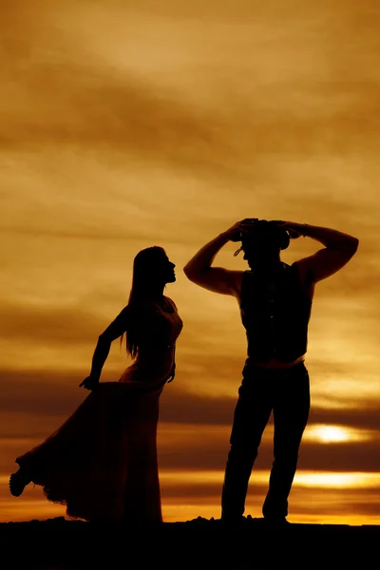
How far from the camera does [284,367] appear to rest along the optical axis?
1031cm

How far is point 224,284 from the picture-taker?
416 inches

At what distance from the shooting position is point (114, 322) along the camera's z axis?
1099cm

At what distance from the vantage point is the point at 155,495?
11.4m

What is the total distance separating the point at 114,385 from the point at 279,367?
5.79 feet

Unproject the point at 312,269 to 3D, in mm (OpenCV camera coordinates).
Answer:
(1137, -146, 10391)

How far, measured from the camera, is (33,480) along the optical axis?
1116 centimetres

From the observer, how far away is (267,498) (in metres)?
10.5

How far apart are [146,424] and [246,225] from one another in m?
2.30

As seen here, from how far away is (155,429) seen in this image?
1131 cm

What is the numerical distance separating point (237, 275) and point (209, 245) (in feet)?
1.37

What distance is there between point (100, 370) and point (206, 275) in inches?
55.1

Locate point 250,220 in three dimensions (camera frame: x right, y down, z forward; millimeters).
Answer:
(571, -607, 10562)

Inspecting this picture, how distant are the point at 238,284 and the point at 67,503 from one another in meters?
2.80

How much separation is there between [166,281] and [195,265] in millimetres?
594

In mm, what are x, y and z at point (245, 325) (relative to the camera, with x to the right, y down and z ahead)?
(517, 375, 10375)

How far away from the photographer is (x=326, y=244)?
1053 centimetres

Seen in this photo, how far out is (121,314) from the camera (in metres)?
11.0
